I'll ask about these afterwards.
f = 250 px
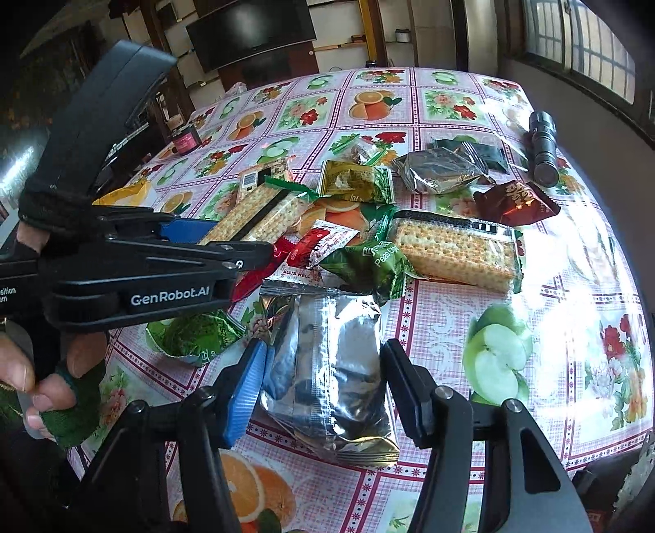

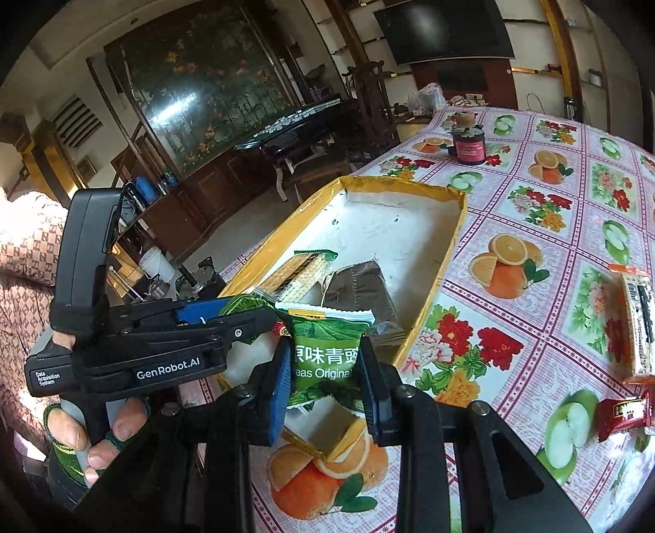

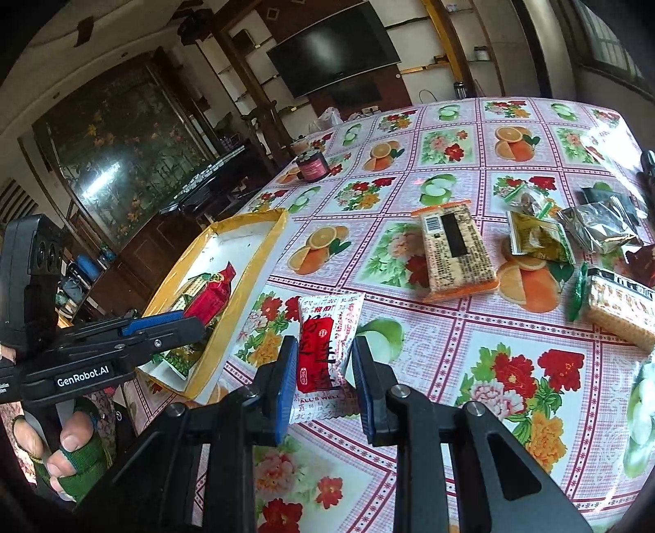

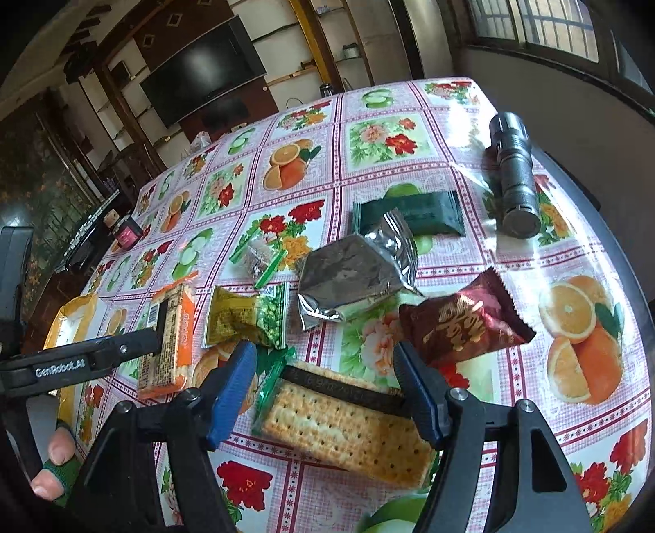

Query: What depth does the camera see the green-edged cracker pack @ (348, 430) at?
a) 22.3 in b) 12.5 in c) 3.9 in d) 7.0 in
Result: c
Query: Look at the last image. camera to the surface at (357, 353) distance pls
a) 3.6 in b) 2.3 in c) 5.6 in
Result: c
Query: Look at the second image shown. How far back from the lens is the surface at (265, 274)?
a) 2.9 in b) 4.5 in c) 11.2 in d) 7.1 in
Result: c
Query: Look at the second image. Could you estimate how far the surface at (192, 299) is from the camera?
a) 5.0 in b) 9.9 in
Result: b
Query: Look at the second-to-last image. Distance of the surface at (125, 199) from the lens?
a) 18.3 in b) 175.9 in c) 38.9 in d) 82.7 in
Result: d
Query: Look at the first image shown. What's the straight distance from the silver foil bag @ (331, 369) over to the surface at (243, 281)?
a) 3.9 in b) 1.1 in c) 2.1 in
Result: a
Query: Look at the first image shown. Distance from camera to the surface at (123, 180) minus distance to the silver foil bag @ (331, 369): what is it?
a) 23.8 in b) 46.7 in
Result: b
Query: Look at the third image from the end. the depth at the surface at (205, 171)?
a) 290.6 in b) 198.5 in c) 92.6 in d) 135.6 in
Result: c
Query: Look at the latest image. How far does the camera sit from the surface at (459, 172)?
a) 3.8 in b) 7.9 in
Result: b
